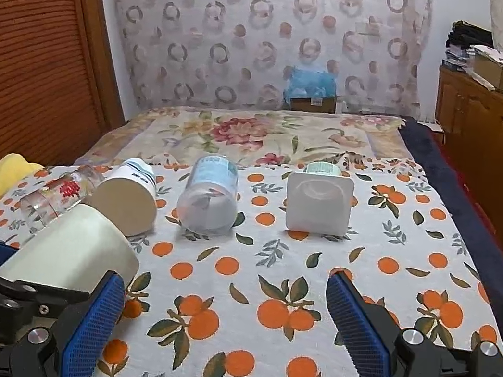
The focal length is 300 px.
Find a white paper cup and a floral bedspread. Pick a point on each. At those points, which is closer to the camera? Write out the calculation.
White paper cup: pixel (126, 193), depth ≈ 28.9 cm
Floral bedspread: pixel (276, 137), depth ≈ 116.9 cm
Comparison: 28.9 < 116.9
Closer to the camera: white paper cup
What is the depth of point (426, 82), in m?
1.668
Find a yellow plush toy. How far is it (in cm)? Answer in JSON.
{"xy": [11, 167], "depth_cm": 61.0}
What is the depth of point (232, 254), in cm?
27.4
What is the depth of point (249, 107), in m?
2.163
